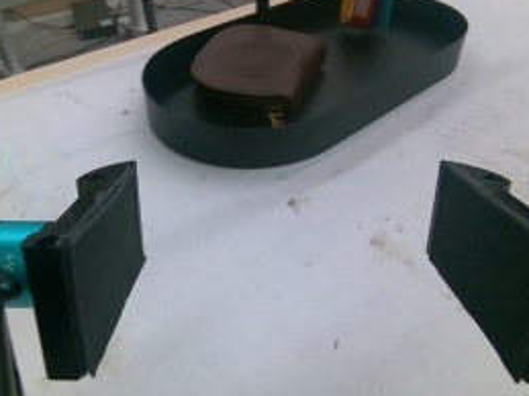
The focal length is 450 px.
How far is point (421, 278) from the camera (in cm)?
21.0
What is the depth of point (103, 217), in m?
0.083
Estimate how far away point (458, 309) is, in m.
0.197
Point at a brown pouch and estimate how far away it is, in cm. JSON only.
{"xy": [258, 64], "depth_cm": 32.2}
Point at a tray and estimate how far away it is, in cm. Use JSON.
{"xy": [382, 66], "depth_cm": 37.6}
